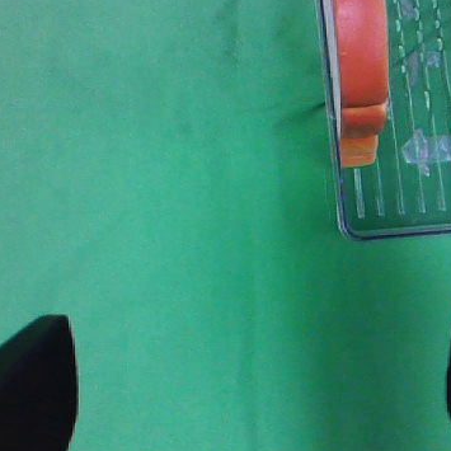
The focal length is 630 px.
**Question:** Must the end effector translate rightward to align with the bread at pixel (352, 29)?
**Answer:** Yes.

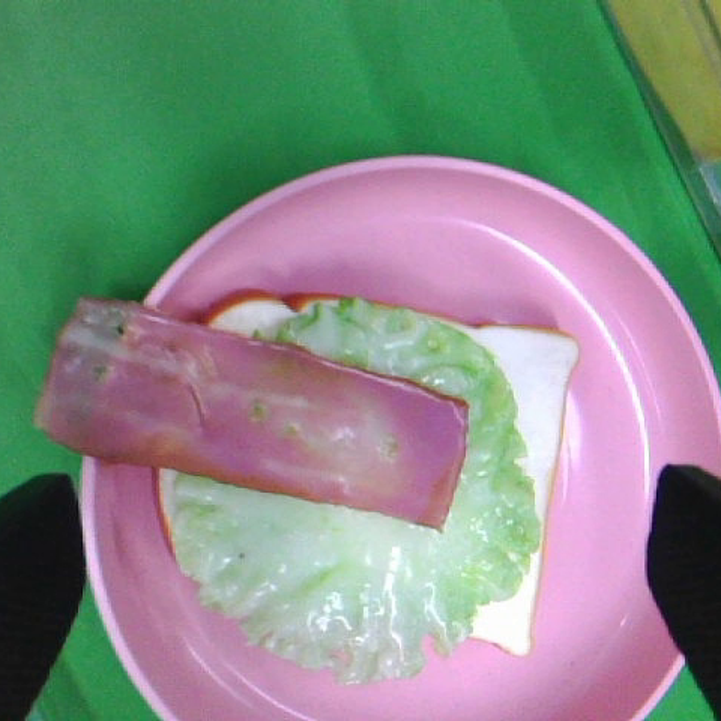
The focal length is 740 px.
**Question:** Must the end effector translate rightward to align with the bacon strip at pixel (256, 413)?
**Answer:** No.

